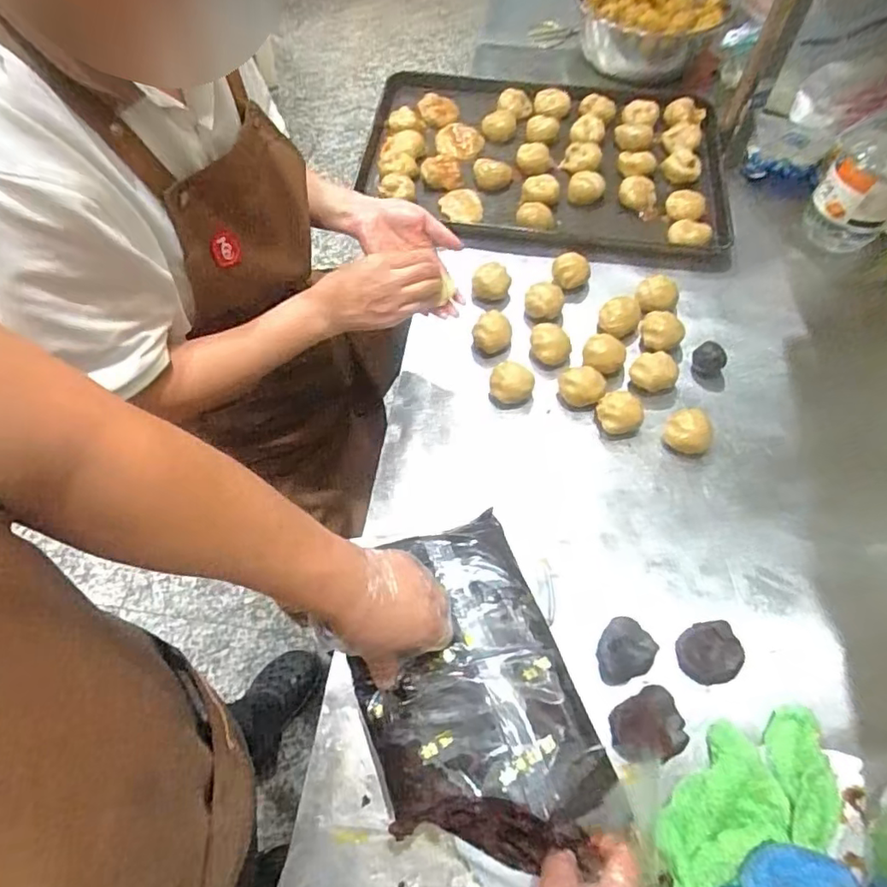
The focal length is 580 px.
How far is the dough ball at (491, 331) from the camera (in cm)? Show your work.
Edge pixels: (492, 309), (491, 358)
Real size ≈ 6.7 cm
Apparent size = √((492 − 491)² + (358 − 309)²) = 49 px
Depth = focal length × real size ÷ apparent size = 580 × 6.7 ÷ 49 = 79.3 cm
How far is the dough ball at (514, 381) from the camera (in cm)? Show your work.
Edge pixels: (511, 360), (511, 408)
Real size ≈ 6.3 cm
Apparent size = 408 − 360 = 48 px
Depth = focal length × real size ÷ apparent size = 580 × 6.3 ÷ 48 = 76.1 cm
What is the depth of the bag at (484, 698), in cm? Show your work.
Edge pixels: (412, 537), (532, 876)
Real size ≈ 34.1 cm
Apparent size = √((532 − 412)² + (876 − 537)²) = 360 px
Depth = focal length × real size ÷ apparent size = 580 × 34.1 ÷ 360 = 54.9 cm
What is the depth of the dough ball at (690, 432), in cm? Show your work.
Edge pixels: (662, 433), (713, 433)
Real size ≈ 6.3 cm
Apparent size = 713 − 662 = 51 px
Depth = focal length × real size ÷ apparent size = 580 × 6.3 ÷ 51 = 71.6 cm
